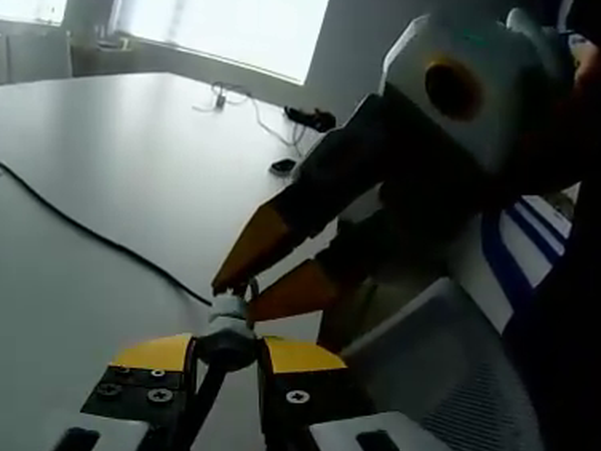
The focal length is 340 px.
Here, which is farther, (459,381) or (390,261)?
(459,381)

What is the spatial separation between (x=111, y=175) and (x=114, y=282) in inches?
11.69

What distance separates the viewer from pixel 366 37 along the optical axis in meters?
1.93

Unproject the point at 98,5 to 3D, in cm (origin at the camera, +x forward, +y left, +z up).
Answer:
(213.6, 172.4, 196.4)

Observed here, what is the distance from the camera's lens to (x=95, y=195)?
18.95 inches

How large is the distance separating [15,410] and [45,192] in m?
0.38

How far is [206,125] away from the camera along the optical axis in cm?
107.5

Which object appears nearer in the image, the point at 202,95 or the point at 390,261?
the point at 390,261

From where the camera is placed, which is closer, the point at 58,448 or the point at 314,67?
the point at 58,448

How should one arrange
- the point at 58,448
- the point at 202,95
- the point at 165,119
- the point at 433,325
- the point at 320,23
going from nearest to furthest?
the point at 58,448 < the point at 433,325 < the point at 165,119 < the point at 202,95 < the point at 320,23

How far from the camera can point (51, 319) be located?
10.53 inches

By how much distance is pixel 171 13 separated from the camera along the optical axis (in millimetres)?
2167

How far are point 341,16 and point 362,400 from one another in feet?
7.58

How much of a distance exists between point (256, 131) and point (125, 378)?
3.929 feet

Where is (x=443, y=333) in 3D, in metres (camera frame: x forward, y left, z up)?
(0.302, -0.145, -0.107)

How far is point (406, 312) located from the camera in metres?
0.34

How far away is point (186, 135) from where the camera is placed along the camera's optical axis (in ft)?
2.98

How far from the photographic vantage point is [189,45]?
7.414 feet

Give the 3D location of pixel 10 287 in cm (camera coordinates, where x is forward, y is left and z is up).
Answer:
(26.5, 30.8, -8.1)

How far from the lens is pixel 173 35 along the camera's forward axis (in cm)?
223.9

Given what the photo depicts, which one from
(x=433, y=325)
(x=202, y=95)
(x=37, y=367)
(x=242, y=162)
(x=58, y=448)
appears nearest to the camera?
(x=58, y=448)

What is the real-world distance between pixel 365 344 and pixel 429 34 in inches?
12.83

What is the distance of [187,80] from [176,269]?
5.793 feet
